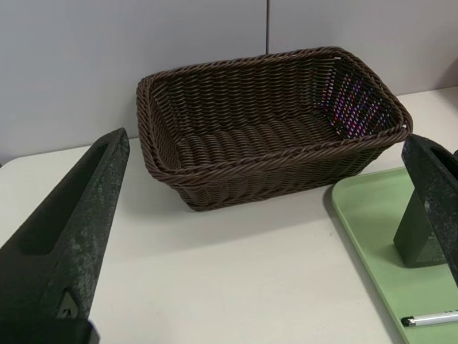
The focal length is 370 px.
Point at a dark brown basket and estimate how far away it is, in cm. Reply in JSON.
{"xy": [263, 126], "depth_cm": 54.8}
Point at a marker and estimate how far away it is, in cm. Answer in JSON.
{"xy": [451, 316], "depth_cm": 33.5}
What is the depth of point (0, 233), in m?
0.438
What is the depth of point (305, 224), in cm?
42.8
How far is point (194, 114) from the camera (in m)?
0.524
